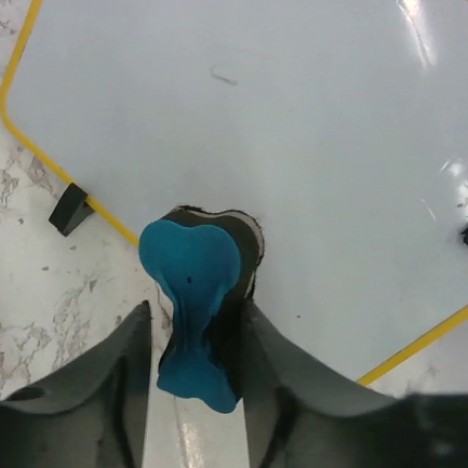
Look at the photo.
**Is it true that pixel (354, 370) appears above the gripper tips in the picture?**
no

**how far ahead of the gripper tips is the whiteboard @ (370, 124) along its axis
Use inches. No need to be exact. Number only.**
5

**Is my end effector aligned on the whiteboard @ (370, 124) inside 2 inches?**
no

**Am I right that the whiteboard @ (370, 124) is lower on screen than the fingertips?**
no

